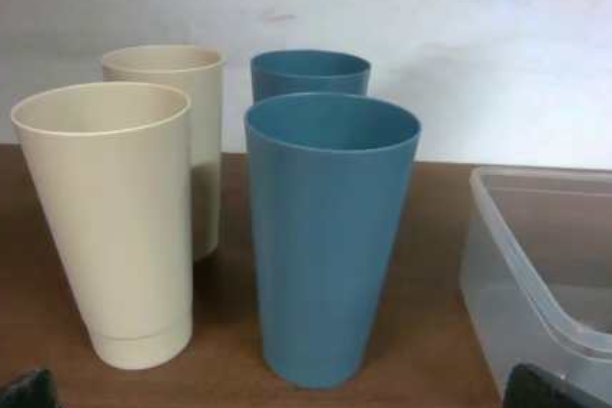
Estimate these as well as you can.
Operator: Given the blue cup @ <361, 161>, is the container @ <561, 221> left or right of it in the image?
Robot: Right.
Operator: The blue cup is fixed. To meet it, should the container @ <561, 221> go farther from the camera or closer to the camera? Reply with one of those two words.
Robot: Closer.
Operator: The blue cup wider than 3 centimeters? True or false?
Robot: True.
